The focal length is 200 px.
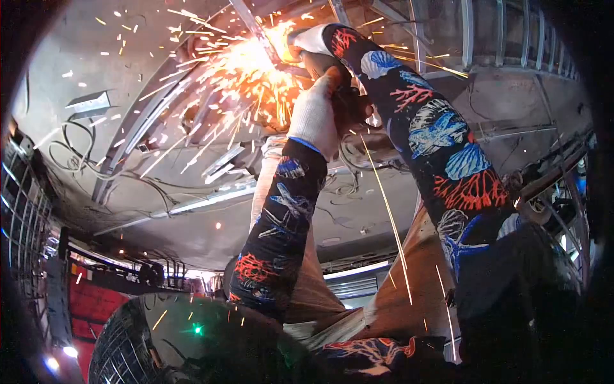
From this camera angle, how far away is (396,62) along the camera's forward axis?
0.182 metres

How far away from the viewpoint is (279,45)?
0.380 m

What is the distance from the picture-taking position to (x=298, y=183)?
0.248 metres

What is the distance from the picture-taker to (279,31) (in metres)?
0.361
